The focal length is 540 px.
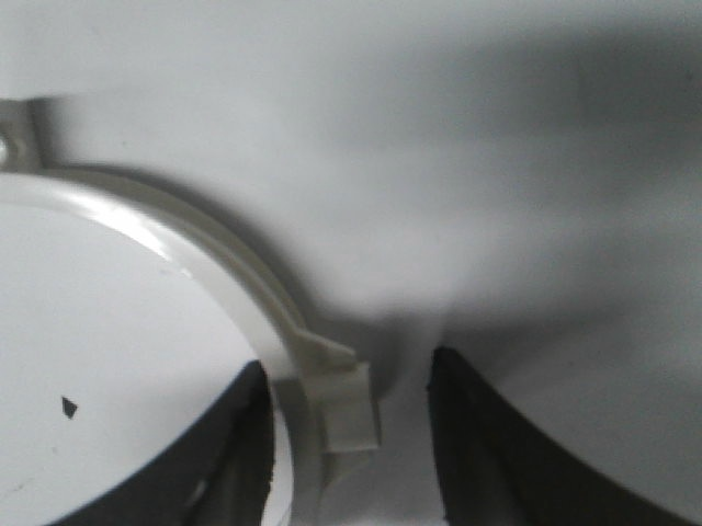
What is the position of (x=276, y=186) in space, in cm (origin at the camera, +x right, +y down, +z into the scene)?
(-1.6, -1.4, 12.0)

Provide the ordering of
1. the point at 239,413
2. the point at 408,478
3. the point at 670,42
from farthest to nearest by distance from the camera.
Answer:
the point at 408,478
the point at 670,42
the point at 239,413

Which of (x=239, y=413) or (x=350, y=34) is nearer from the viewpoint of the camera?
(x=239, y=413)

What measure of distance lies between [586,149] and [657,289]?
35 mm

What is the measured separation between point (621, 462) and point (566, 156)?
2.90 inches

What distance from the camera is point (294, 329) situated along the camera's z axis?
11.2cm

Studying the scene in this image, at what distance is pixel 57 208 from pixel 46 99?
0.098ft

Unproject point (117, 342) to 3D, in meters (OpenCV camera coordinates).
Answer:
(-0.055, 0.022, 0.131)

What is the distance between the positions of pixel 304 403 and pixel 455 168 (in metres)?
0.059

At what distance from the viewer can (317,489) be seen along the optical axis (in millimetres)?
113

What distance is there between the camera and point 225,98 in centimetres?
11.7

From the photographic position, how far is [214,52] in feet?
0.380

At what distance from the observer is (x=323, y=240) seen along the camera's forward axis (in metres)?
0.122

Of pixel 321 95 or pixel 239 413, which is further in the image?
pixel 321 95

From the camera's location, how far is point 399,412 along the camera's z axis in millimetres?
129

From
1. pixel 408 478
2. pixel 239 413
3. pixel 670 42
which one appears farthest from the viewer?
pixel 408 478

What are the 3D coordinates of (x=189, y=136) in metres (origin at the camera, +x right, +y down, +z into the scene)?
(-0.035, -0.025, 0.119)

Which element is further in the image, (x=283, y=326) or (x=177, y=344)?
(x=177, y=344)

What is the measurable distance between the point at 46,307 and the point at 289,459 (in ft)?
0.224

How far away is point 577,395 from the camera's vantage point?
0.126 m

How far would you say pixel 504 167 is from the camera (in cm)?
11.8

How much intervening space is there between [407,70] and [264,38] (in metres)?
0.031

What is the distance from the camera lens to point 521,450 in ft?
0.250
